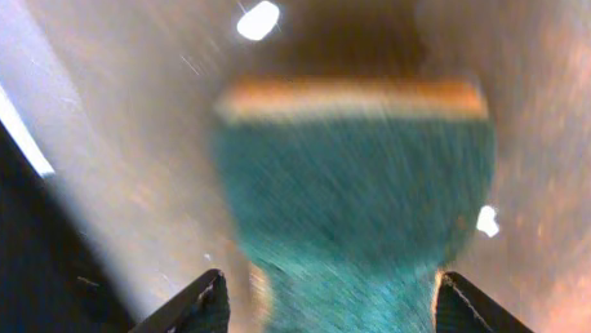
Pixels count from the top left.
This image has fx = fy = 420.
The spot at pixel <514, 127> sits 97 mm from the camera.
The spot at pixel <582, 101> sits 93 mm from the camera.
The spot at pixel <490, 111> sits 96 mm from the camera.
The spot at pixel <23, 107> sits 112 mm from the camera.
The spot at pixel <58, 124> sits 112 mm from the camera.
The spot at pixel <528, 195> sits 105 mm from the camera.
From the lens, the spot at pixel <17, 120> is about 113 mm away.
